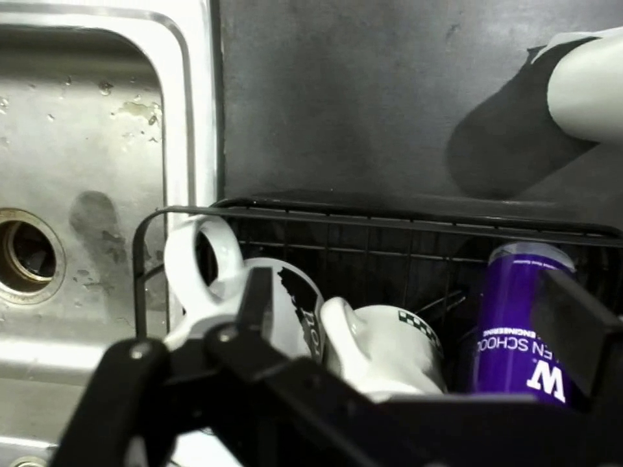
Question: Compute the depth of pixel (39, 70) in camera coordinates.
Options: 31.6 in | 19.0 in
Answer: 19.0 in

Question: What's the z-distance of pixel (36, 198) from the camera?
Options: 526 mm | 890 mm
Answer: 526 mm

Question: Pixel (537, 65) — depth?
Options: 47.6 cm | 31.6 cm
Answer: 31.6 cm

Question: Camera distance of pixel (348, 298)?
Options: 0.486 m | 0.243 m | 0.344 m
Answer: 0.344 m

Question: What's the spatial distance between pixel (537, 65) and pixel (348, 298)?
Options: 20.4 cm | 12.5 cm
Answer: 20.4 cm

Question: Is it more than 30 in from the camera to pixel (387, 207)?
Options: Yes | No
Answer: No

